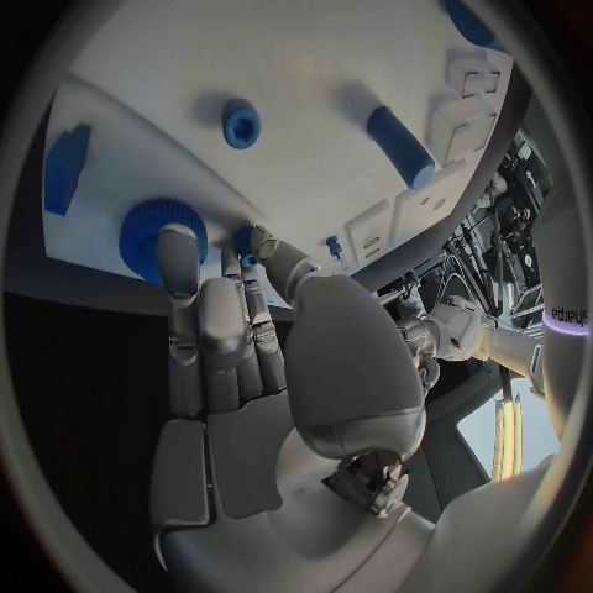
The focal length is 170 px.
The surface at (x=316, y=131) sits 6.6 cm from the camera.
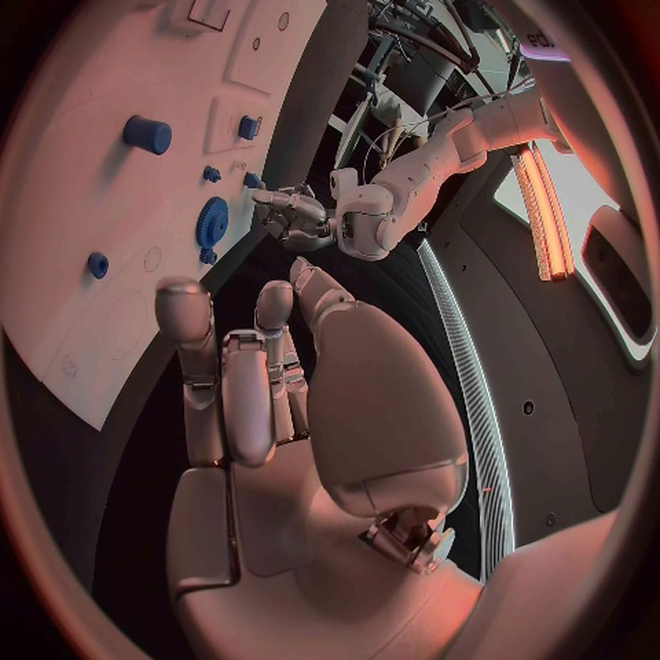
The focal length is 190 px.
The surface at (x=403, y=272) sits 191.9 cm from the camera.
